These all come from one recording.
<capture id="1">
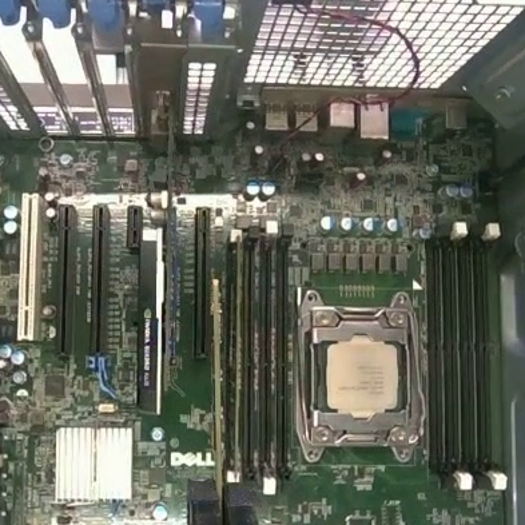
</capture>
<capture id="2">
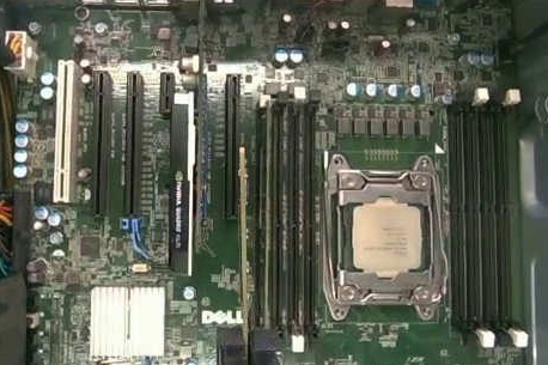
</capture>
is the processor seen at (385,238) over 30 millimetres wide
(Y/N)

Y

